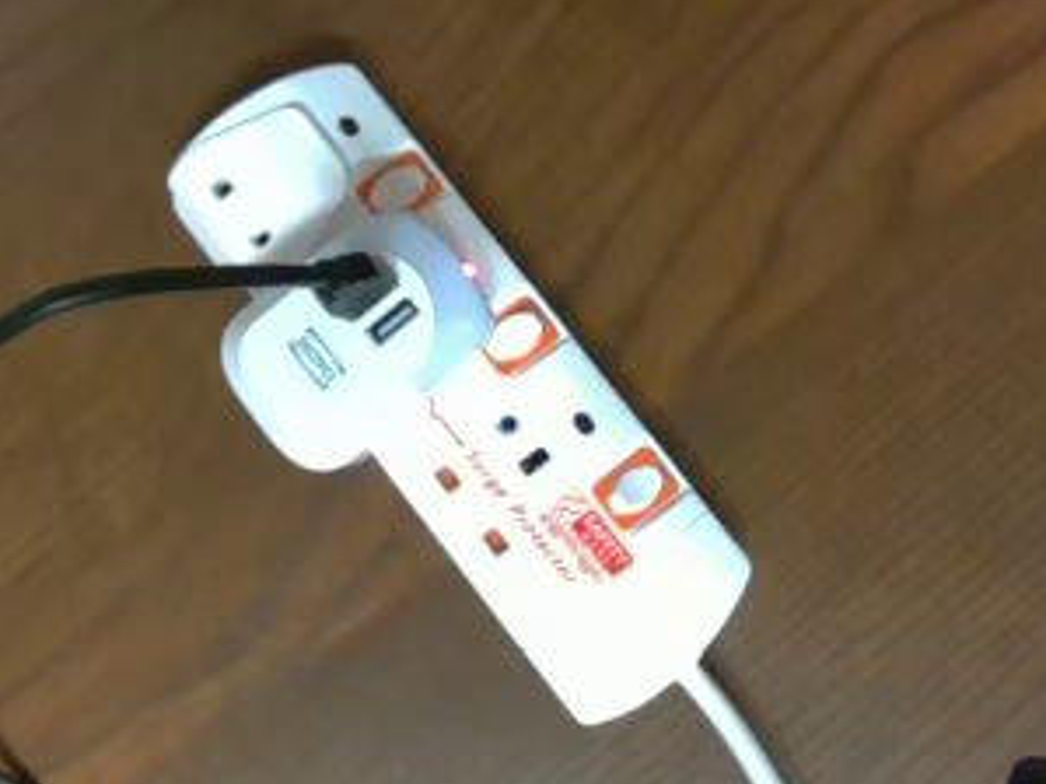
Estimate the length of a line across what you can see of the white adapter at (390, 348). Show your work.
Actual size ≈ 20.5 cm
Edges: (211, 126), (665, 687)
Size in pixels = √((665 − 211)² + (687 − 126)²) = 722 px
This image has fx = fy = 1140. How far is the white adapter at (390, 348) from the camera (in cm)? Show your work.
Depth = focal length × actual size ÷ size in pixels = 1140 × 20.5 ÷ 722 = 32.4 cm
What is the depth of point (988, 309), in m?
0.322
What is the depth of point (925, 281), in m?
0.324
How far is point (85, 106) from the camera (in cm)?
36.4
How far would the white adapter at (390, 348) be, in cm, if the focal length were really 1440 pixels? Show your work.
Depth = focal length × actual size ÷ size in pixels = 1440 × 20.5 ÷ 722 = 40.9 cm
